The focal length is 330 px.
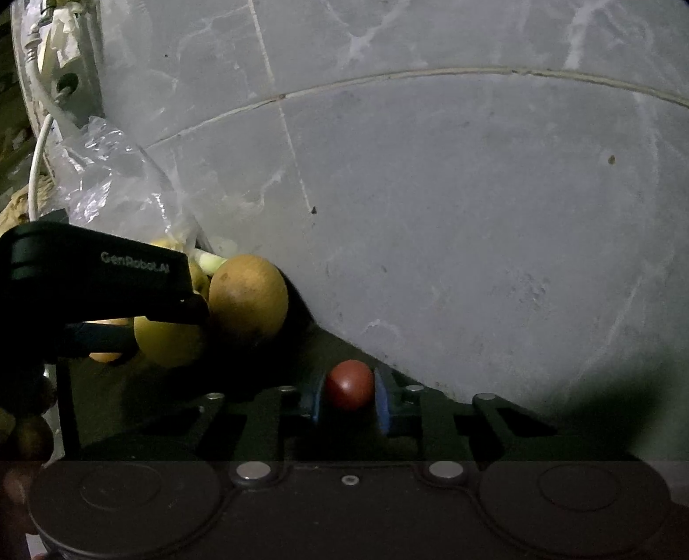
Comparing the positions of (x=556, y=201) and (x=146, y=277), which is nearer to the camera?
(x=556, y=201)

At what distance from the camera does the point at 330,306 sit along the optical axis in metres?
0.193

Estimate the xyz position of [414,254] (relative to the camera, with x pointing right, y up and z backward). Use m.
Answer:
(0.026, 0.010, -0.121)

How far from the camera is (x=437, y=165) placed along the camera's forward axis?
3.62 inches

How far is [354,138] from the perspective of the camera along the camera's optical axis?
108mm

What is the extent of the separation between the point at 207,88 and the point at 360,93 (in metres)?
0.113

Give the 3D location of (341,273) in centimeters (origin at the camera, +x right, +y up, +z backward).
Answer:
(-0.2, 0.3, -16.6)

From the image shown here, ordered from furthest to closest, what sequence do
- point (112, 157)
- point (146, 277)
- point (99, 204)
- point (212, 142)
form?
1. point (112, 157)
2. point (99, 204)
3. point (212, 142)
4. point (146, 277)

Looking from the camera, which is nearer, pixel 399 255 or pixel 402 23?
pixel 402 23

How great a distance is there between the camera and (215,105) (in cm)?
15.6

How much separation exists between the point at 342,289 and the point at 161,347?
121 mm

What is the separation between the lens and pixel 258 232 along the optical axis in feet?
0.686

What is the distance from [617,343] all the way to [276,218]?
0.171 meters

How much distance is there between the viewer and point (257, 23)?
10.1 cm

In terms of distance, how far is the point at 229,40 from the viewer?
117 mm

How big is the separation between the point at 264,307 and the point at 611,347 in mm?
169

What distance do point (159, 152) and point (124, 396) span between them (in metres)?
0.228

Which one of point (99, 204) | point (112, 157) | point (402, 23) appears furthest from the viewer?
point (112, 157)

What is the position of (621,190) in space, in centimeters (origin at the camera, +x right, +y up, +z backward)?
(6.5, 2.2, -5.5)

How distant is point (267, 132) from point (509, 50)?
11.3cm

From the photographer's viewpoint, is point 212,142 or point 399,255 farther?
point 212,142

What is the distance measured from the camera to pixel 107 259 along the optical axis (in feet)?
0.293

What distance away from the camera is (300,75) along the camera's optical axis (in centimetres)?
10.6
